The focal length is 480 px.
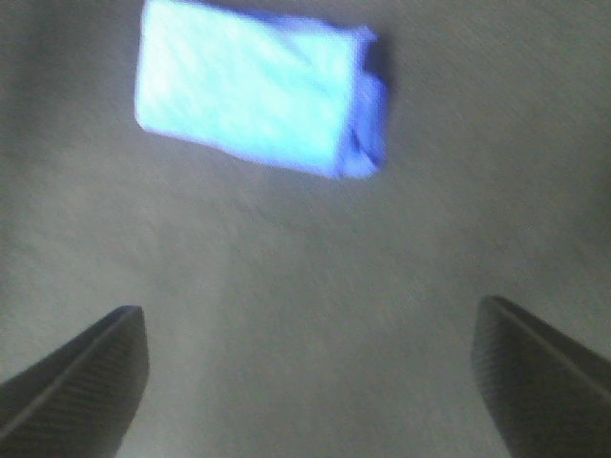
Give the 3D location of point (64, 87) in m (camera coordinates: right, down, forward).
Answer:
(-0.205, -0.107, 0.410)

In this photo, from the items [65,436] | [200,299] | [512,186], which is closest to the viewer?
[65,436]

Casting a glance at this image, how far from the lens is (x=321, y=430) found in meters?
0.37

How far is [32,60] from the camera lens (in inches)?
16.39

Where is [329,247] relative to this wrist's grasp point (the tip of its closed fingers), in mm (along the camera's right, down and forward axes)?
(18, -5, 237)

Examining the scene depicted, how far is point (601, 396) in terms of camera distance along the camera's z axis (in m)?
0.07

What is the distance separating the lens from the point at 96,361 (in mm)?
94

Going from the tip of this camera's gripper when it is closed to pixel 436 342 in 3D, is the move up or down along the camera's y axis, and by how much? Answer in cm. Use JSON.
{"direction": "down", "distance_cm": 6.1}

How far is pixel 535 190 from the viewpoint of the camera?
31.5 cm

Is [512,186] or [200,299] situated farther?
[200,299]

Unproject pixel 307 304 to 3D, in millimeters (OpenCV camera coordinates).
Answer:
(2, 71, 367)

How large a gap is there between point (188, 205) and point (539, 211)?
0.26 meters

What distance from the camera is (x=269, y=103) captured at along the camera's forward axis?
1.123 ft

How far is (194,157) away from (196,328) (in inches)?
5.54

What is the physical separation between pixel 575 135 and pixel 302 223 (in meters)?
0.19

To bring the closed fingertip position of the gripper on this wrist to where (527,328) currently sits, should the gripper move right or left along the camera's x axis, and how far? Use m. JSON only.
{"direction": "right", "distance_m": 0.045}

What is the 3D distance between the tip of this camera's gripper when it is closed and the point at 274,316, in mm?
261

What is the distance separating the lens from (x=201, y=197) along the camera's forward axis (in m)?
0.38

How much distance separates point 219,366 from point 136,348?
0.981 feet

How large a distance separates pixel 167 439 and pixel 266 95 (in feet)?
0.99

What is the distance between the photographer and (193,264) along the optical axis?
39.2cm

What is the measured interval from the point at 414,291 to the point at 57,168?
0.32 metres

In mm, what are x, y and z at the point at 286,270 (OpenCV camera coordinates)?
(-15, 45, 369)

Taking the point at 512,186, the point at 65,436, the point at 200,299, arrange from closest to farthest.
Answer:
the point at 65,436 < the point at 512,186 < the point at 200,299

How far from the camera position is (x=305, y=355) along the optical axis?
1.220ft

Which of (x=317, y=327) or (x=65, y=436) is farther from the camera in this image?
(x=317, y=327)

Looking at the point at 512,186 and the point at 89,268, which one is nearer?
the point at 512,186
